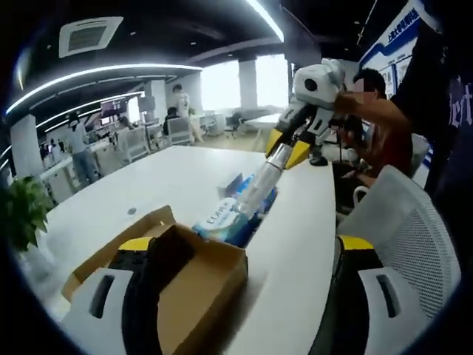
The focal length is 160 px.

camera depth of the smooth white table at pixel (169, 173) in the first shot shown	0.71 m.
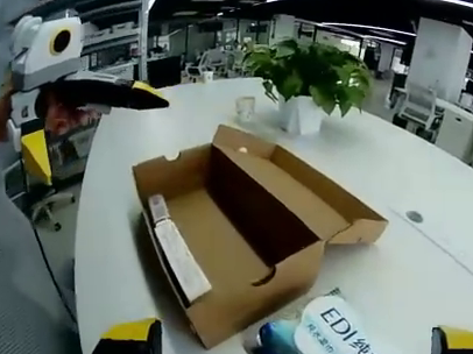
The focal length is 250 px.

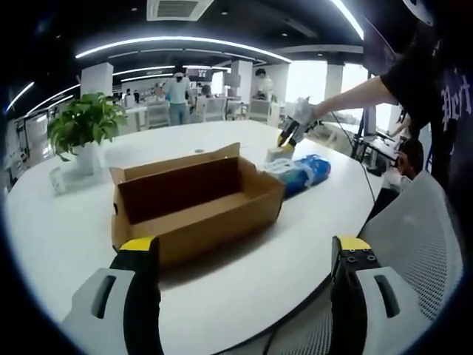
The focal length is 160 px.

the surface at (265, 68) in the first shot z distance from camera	4.30 m.
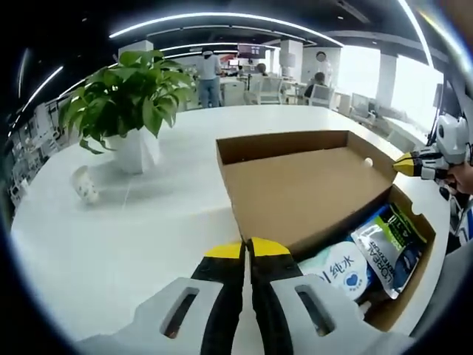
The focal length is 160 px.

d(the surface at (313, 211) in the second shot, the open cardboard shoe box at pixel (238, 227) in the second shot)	0.13 m.
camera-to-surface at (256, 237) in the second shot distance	0.35 m.
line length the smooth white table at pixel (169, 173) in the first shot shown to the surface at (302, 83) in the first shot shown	0.70 m.
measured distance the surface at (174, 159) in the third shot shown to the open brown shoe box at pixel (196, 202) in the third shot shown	0.17 m.
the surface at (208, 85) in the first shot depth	5.19 m.
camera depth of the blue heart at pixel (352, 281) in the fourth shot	0.11 m.
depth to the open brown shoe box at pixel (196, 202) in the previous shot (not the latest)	0.34 m.
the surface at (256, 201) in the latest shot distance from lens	0.18 m.
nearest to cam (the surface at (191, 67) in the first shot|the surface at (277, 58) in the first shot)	The surface at (277, 58) in the first shot.
